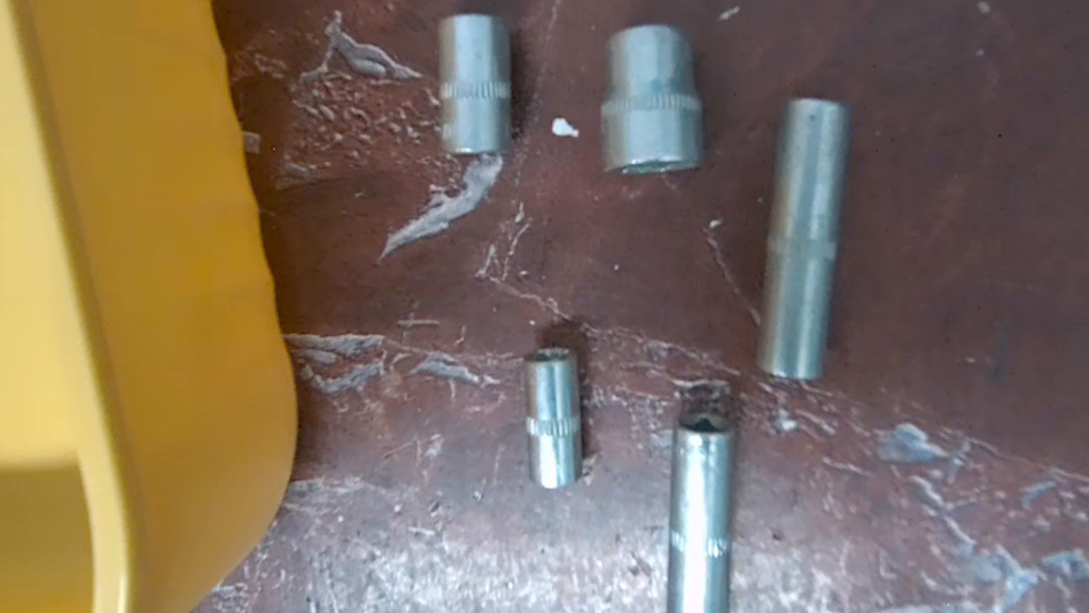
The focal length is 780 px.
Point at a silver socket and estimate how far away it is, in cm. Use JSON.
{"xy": [651, 111], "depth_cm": 13.6}
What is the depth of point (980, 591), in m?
0.145
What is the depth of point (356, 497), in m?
0.177
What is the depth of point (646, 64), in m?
0.137
